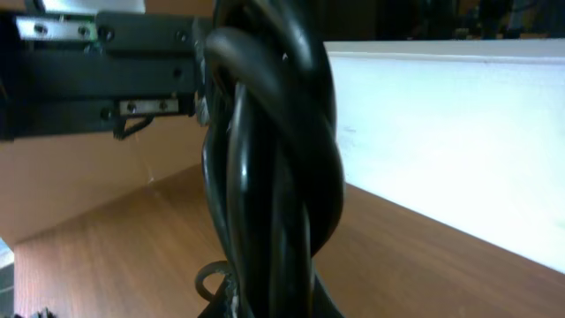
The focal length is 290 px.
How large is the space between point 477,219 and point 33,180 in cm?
111.5

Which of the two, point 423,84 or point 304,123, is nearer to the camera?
point 304,123

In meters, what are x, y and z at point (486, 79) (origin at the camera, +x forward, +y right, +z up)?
(0.500, 0.364, 0.139)

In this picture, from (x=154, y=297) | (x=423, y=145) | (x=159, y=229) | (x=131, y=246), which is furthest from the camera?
(x=159, y=229)

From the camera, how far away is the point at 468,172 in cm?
58.5

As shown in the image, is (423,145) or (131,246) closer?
(423,145)

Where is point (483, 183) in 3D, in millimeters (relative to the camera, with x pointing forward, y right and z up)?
(570, 408, -50)

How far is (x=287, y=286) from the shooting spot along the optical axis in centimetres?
6.6

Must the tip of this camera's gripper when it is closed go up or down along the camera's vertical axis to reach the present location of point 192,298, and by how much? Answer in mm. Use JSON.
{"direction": "down", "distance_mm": 243}

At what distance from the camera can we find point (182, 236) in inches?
28.95

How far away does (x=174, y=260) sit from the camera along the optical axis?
666mm

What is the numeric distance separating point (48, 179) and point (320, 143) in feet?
3.264

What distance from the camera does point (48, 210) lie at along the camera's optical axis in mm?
823

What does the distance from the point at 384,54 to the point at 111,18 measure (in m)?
0.586

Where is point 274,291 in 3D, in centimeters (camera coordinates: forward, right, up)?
(6.2, -0.1, -2.9)

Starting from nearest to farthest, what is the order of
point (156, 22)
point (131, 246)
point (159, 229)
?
point (156, 22), point (131, 246), point (159, 229)

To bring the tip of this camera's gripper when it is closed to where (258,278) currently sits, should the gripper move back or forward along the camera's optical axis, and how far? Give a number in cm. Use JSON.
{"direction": "back", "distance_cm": 2.5}

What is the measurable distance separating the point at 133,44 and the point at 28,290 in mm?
759

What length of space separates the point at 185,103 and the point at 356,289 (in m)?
0.496

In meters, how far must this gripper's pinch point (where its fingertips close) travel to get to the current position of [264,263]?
0.032

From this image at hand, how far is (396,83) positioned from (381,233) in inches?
13.50

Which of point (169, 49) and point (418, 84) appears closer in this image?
point (169, 49)

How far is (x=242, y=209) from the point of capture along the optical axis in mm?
65

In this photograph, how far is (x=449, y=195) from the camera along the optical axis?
0.635 m

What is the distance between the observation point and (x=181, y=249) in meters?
0.693

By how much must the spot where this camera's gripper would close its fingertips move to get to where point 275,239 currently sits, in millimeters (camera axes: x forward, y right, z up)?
(-31, -1, 17)

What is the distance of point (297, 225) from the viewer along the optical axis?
0.063 meters
